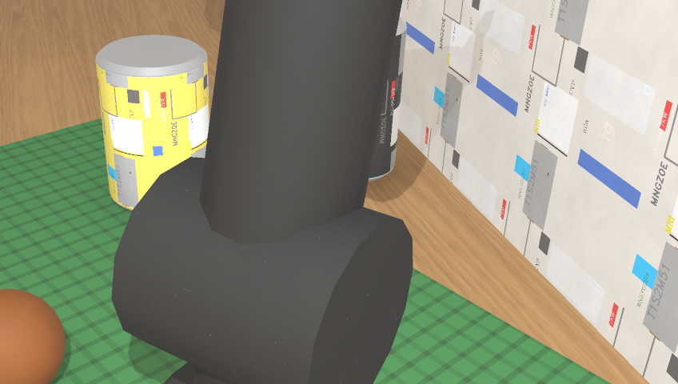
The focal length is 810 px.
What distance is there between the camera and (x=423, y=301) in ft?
1.625

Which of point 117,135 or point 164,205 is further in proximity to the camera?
point 117,135

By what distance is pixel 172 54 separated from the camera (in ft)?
1.773

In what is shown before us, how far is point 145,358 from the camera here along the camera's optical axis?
0.439 meters

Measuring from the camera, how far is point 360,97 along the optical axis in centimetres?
28.2

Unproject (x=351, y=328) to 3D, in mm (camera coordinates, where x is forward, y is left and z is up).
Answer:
(296, -5, -50)

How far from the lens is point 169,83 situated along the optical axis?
1.711ft

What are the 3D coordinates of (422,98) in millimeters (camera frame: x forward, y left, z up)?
(1302, -135, 151)

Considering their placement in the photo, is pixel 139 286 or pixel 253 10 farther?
pixel 139 286

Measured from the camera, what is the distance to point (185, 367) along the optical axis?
38.3 centimetres

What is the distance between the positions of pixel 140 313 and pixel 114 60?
0.264m

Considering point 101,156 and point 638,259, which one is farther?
point 638,259

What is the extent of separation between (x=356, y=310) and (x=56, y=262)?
288 mm

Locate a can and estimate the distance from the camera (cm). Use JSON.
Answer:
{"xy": [150, 110], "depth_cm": 52.6}

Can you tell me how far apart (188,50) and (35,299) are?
21.8 centimetres

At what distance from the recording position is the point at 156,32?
0.922 meters

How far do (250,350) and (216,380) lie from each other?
1.64 inches

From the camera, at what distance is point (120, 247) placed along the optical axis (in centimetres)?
30.7
